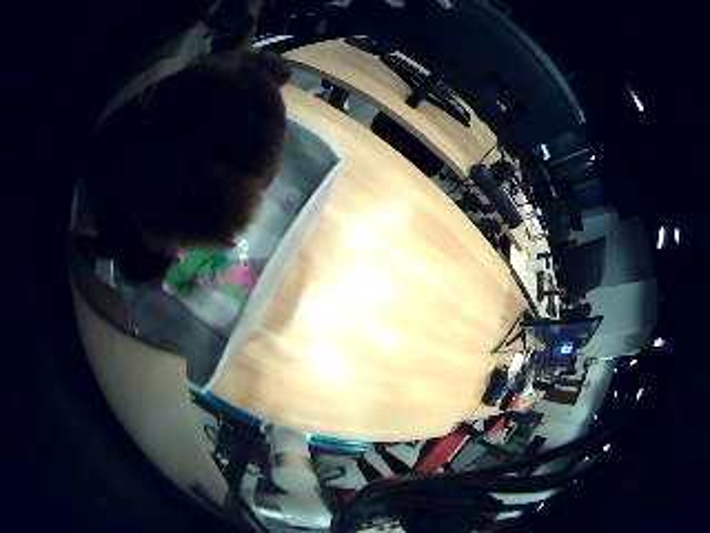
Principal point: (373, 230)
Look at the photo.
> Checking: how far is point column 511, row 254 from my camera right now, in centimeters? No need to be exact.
72 centimeters from the camera.
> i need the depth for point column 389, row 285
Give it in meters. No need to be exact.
Maybe 0.37 meters.
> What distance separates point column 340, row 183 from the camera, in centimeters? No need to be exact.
Estimated at 36 centimeters.
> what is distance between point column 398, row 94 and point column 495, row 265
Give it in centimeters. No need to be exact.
approx 72 centimeters
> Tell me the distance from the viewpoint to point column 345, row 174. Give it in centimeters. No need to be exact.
The depth is 37 centimeters.
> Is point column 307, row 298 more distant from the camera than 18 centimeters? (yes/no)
Yes
